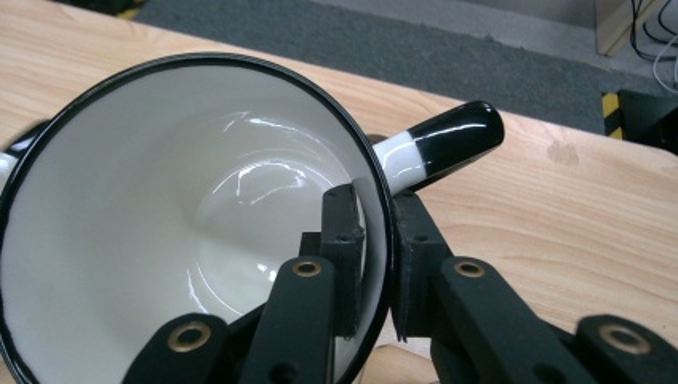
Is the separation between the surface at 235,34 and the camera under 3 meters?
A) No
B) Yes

B

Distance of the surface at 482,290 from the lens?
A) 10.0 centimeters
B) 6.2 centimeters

B

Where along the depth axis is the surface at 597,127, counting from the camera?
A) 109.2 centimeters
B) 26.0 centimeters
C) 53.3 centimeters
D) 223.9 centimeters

A

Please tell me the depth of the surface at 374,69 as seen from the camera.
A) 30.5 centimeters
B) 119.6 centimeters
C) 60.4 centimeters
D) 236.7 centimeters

B

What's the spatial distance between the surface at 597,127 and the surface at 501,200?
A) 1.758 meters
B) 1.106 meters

B

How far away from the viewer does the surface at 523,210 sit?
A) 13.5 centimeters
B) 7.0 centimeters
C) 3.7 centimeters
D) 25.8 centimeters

D

